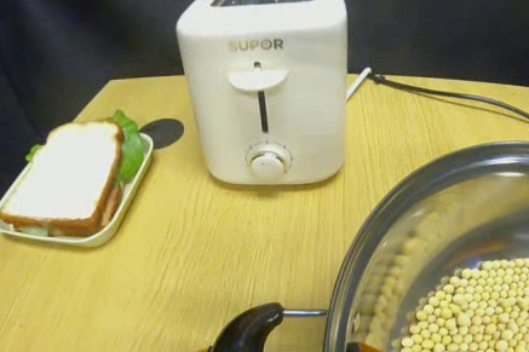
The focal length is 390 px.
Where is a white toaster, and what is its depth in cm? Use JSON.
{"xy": [262, 27], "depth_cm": 21.8}
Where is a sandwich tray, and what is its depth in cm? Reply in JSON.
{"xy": [99, 238], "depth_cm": 26.8}
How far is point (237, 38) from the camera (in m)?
0.220
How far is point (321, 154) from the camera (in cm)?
29.1
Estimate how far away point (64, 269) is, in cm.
25.7
